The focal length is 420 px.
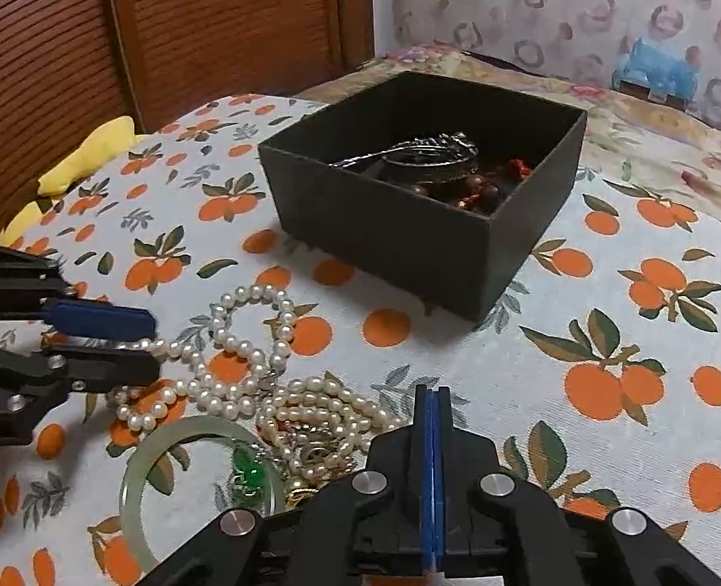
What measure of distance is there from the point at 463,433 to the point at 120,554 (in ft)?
0.481

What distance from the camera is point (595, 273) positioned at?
186mm

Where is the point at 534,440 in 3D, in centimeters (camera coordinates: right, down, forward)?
(6.2, 5.5, 13.7)

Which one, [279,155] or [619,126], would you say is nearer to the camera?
[279,155]

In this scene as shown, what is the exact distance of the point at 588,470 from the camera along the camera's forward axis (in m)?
0.124

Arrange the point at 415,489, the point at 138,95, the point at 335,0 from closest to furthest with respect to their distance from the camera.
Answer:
the point at 415,489
the point at 138,95
the point at 335,0

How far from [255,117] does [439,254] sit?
0.299m

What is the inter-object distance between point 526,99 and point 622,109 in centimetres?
108.6

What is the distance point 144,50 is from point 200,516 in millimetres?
972

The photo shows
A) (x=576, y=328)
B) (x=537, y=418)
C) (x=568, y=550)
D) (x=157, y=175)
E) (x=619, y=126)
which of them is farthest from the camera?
(x=619, y=126)

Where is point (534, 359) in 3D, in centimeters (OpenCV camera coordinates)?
(7.1, 2.8, 16.0)

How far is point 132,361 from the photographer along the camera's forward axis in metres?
0.160

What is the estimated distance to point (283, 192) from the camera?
0.689 ft

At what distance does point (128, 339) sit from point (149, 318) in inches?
0.66

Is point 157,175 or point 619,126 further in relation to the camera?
point 619,126

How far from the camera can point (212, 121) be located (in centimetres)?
39.4

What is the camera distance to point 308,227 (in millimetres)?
216

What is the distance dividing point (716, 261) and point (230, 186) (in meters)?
0.324

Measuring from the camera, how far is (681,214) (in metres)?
0.206

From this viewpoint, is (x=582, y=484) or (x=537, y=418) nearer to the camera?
(x=582, y=484)

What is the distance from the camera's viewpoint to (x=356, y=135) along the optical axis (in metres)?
0.250

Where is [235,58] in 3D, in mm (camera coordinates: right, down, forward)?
(-356, -613, 960)

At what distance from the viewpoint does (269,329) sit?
19.4cm
